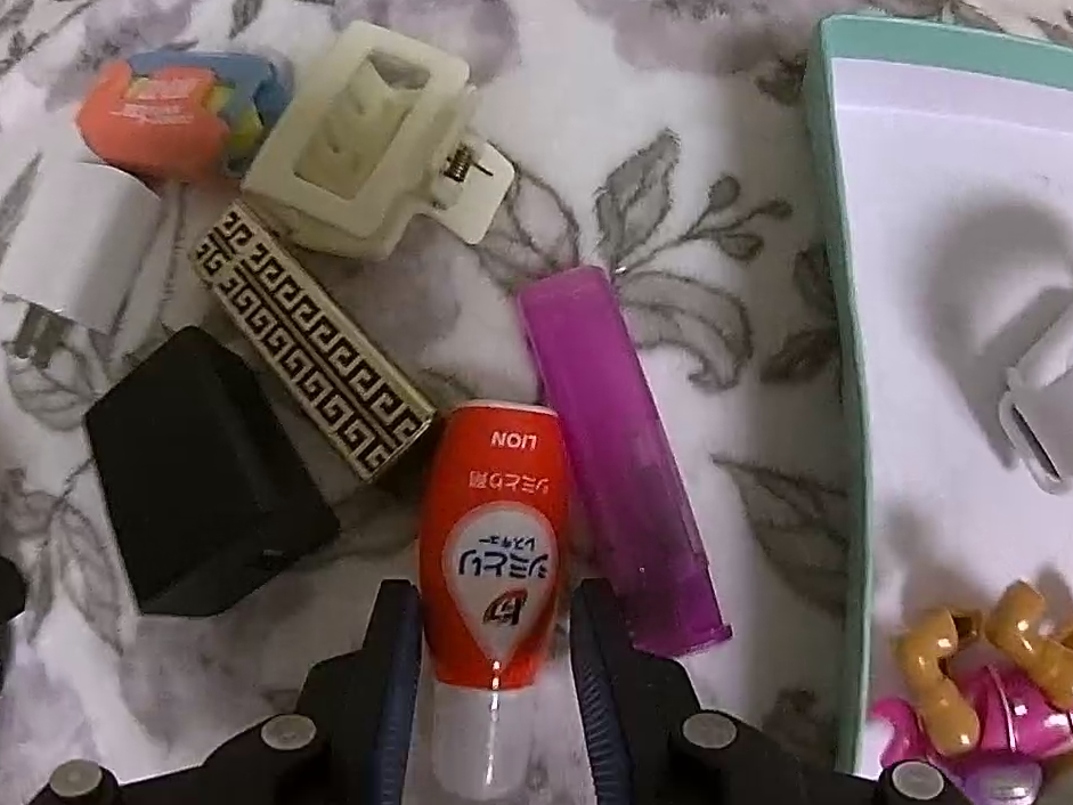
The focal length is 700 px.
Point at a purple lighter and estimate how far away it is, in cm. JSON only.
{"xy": [626, 479], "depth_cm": 13.1}
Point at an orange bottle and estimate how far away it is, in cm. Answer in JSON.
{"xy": [493, 520], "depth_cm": 12.2}
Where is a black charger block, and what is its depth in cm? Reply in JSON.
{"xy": [214, 504], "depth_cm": 12.7}
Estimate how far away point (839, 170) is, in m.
0.113
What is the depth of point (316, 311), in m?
0.146
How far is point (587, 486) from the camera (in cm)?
13.5
